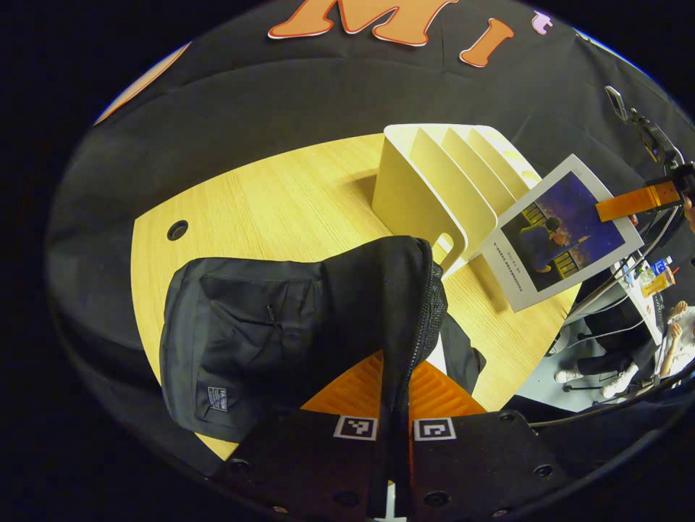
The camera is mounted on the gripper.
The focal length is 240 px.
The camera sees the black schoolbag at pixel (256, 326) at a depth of 11 inches.
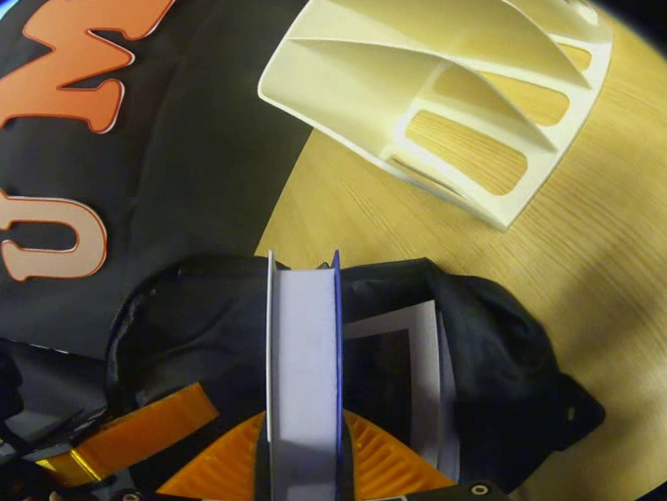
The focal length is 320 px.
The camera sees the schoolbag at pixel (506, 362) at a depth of 7 inches.
